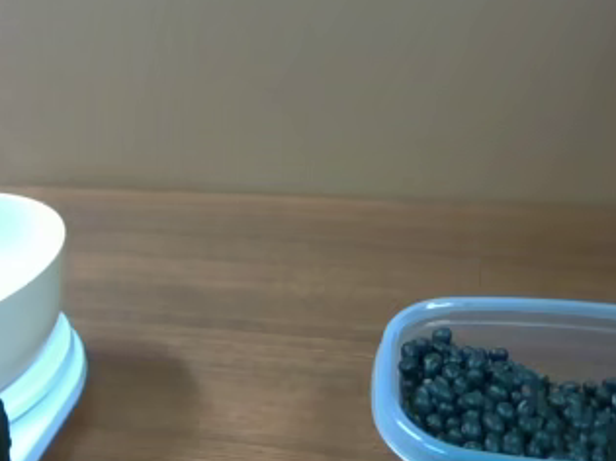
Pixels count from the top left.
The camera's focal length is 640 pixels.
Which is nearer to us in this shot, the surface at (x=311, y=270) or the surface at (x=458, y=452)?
surface at (x=458, y=452)
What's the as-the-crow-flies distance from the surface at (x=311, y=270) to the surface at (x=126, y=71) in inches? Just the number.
11.0
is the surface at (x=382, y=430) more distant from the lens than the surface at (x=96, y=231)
no
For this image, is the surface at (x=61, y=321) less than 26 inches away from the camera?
yes
